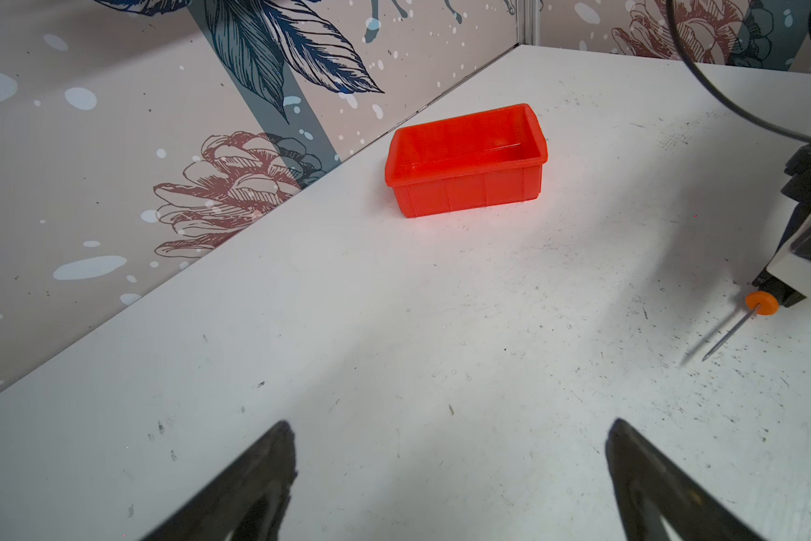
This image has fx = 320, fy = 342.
Which border of the frame, right or left, lies furthest from the collar? -> Left.
For the quickest grab of the collar, should the gripper parked at the right or left edge of the picture be used? -> Right.
